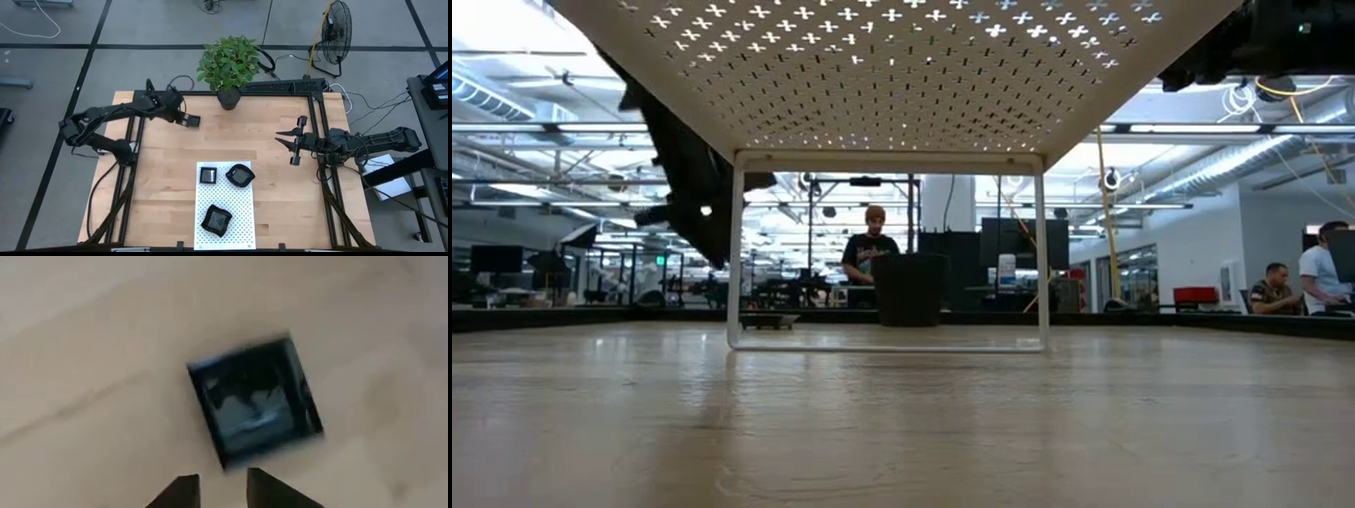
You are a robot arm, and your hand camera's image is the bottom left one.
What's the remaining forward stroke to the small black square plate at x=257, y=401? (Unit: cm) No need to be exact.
8 cm
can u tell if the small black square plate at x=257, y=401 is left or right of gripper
Right
